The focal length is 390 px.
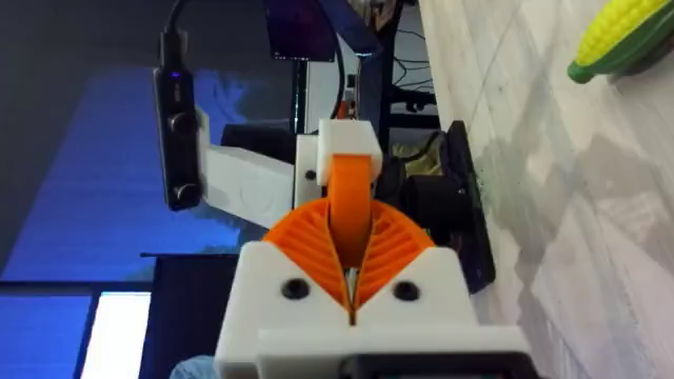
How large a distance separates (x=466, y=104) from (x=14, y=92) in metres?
3.316

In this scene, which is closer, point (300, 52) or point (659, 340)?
point (659, 340)

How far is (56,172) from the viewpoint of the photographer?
250.4cm

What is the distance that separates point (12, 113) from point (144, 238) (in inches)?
51.57

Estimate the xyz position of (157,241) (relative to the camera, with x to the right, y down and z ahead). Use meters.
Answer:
(-1.163, 0.365, 2.429)

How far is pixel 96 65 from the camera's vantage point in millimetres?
2814

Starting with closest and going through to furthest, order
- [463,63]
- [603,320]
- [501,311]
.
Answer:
[603,320] → [501,311] → [463,63]

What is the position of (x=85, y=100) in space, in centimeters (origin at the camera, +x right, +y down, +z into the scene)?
(-180.0, -58.7, 270.3)

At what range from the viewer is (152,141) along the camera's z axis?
8.735 feet

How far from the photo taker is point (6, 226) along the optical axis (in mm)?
2361

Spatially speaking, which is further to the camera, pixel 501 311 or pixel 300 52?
pixel 300 52

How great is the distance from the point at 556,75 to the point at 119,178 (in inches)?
109.24

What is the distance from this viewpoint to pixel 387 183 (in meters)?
0.340

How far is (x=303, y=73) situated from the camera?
2594 mm

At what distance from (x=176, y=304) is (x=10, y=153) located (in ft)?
5.575

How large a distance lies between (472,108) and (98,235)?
8.523 feet

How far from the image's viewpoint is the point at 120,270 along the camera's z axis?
234.5 cm

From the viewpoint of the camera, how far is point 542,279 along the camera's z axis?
30.6cm

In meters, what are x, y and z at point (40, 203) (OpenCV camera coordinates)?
(-1.901, 0.126, 2.426)

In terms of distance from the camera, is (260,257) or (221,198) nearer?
(260,257)

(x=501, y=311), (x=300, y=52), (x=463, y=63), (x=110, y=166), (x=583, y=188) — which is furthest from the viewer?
(x=110, y=166)

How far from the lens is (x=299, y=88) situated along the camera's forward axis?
100.49 inches

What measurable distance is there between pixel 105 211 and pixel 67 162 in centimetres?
44.2
